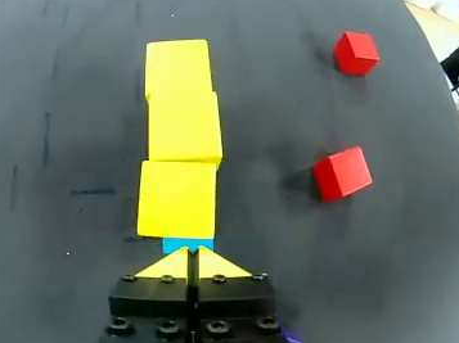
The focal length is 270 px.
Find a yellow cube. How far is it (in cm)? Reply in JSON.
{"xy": [175, 208], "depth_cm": 10.3}
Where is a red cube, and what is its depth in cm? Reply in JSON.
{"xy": [341, 174], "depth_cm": 16.7}
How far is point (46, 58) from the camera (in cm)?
23.5
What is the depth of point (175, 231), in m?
0.10
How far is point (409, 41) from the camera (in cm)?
24.6
